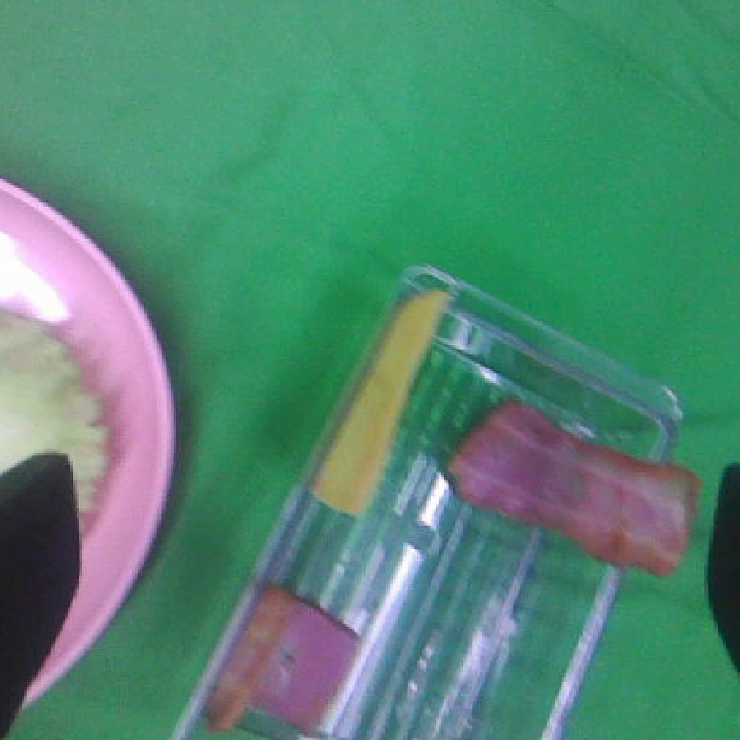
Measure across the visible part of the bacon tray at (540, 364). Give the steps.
Actual size ≈ 13.2 cm
Edge pixels: (291, 497), (595, 646)
Size in the image = √((595 - 291)² + (646 - 497)²) = 339 px
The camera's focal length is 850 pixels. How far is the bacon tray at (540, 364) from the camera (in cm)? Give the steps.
Distance from the camera = focal length · actual size / size in the image = 850 · 13.2 / 339 = 33.1 cm
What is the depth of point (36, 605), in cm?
10.5
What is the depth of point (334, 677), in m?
0.341
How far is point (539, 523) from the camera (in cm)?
37.7
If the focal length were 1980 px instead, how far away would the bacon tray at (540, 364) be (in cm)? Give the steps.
Distance from the camera = focal length · actual size / size in the image = 1980 · 13.2 / 339 = 77.1 cm
